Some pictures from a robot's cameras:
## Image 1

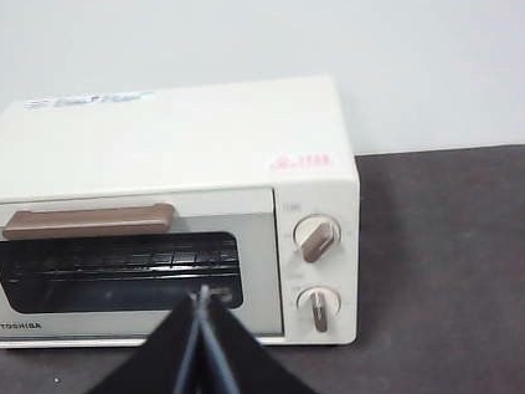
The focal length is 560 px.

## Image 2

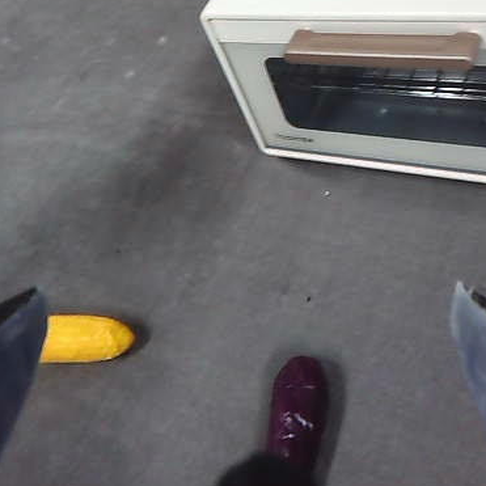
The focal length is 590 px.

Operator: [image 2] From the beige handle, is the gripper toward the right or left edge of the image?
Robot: left
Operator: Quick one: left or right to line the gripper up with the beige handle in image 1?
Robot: left
